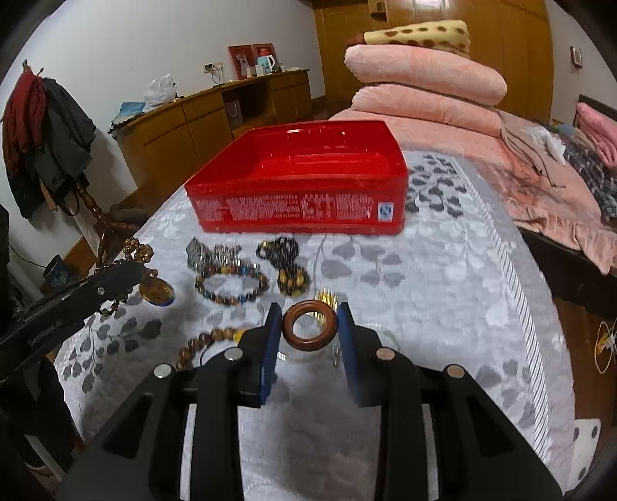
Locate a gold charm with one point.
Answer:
[326,299]

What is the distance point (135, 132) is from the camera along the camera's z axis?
1.034m

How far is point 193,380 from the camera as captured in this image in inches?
2.67

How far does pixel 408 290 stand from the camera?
188 millimetres

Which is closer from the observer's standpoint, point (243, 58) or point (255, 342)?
point (255, 342)

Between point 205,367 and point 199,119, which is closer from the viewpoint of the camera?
point 205,367

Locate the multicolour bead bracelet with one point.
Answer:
(231,279)

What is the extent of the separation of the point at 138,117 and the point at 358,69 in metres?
1.368

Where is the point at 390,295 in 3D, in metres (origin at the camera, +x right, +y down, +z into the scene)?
(0.068, 0.035, 0.189)

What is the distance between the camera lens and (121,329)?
18.6 cm

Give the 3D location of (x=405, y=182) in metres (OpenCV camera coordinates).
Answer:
(0.087, -0.065, 0.197)

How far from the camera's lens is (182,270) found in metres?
0.240

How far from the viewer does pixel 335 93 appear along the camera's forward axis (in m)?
3.297

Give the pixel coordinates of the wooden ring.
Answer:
(309, 326)

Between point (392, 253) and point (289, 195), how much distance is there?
0.114 meters

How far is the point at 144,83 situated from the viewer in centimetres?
116.3

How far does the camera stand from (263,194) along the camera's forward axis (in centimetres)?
22.9

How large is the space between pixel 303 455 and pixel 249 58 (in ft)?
9.894

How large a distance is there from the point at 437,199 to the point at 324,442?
29.7cm

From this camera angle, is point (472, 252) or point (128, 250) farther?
point (472, 252)
